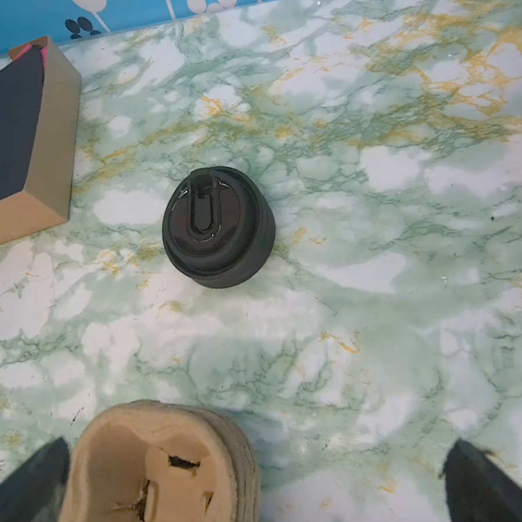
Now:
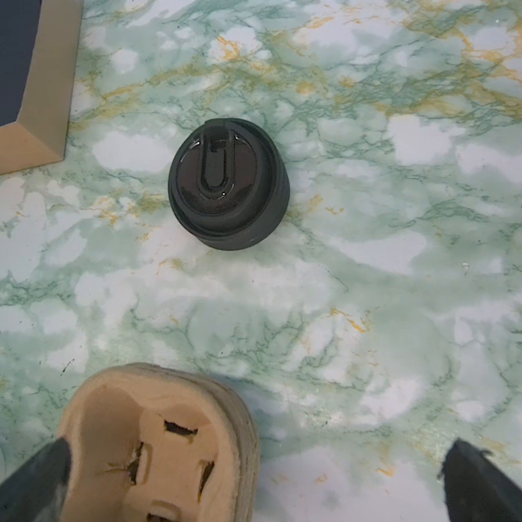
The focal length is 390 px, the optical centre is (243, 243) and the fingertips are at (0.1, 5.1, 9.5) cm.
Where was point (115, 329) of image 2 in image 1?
[120, 374]
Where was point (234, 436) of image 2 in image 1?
[229, 459]
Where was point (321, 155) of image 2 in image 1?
[301, 191]
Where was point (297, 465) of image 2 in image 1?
[301, 491]
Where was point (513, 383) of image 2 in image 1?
[502, 387]
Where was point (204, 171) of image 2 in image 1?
[193, 216]
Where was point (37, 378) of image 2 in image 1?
[49, 429]
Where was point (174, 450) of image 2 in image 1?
[179, 484]
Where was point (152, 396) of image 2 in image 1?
[152, 428]
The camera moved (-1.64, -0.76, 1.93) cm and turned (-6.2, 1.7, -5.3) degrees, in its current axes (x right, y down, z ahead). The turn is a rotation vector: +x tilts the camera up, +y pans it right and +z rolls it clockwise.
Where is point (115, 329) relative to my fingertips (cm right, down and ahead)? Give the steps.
Same point in image 1: (120, 374)
Lens distortion: small, but non-square pixels can throw off triangulation
Depth ≈ 29.7 cm
Right of the camera ≈ -9.9 cm
Down from the camera ≈ 6.1 cm
From the fingertips = (right, down, depth) − fingertips = (-9.9, 6.1, 29.7) − (0.1, 5.1, 9.5) = (-10.0, 1.0, 20.2) cm
Between the fingers? no
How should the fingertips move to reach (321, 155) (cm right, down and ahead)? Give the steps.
Same point in image 1: (301, 191)
Lens distortion: small
Without the rotation = (301, 191) rotated by (6.2, -1.7, 5.3) degrees = (297, 153)
Disparity in x = 297 − 321 = -24 px
Pixels from centre = 297 − 243 = 54 px
Depth = (focal length × move right − pixels from centre × move ahead) ÷ disparity = (390 × (-1.64) − 54 × 1.93) ÷ (-24) = (-639.6 − 104.22) ÷ (-24) = -743.82 ÷ (-24) = 31.0 cm
Right of the camera ≈ 6.1 cm
Down from the camera ≈ -6.6 cm
From the fingertips = (right, down, depth) − fingertips = (6.1, -6.6, 31.0) − (0.1, 5.1, 9.5) = (6.0, -11.7, 21.5) cm
Between the fingers? no
